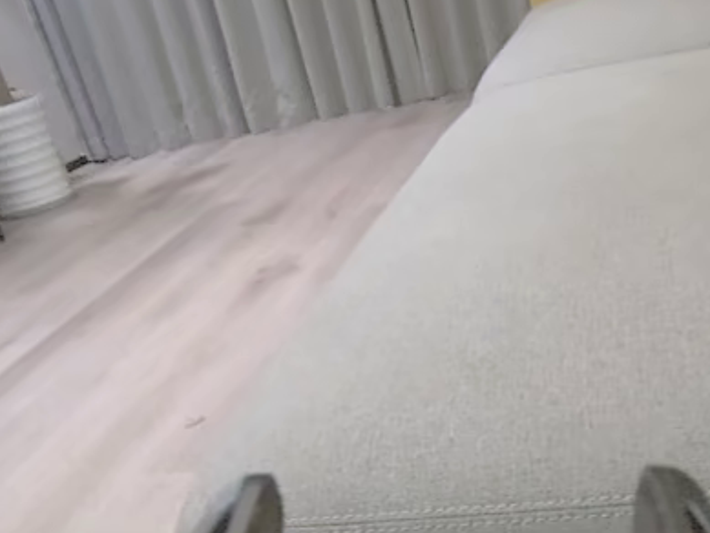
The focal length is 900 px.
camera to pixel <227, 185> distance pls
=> Roughly 295.6 cm.
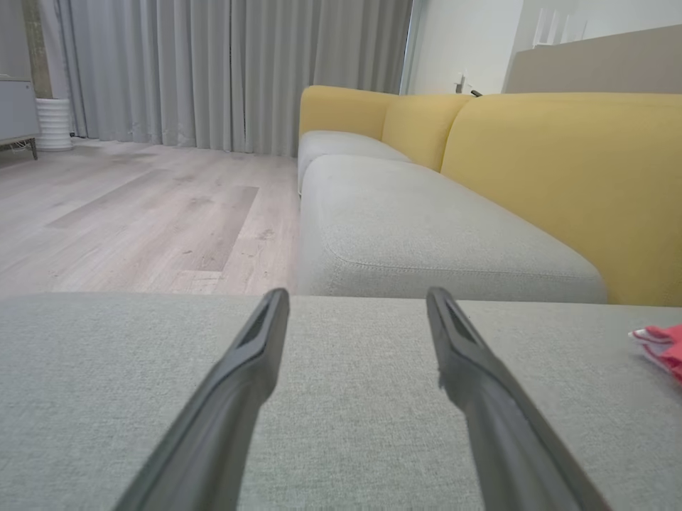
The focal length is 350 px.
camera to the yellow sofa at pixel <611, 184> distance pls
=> Roughly 69.3 cm.
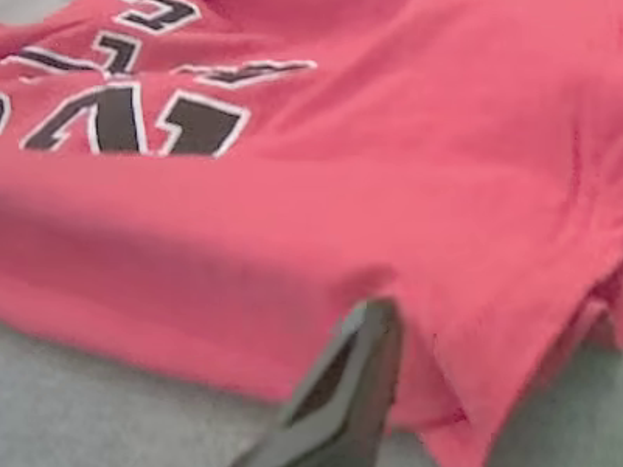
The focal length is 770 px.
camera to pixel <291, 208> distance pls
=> Roughly 18.7 cm.
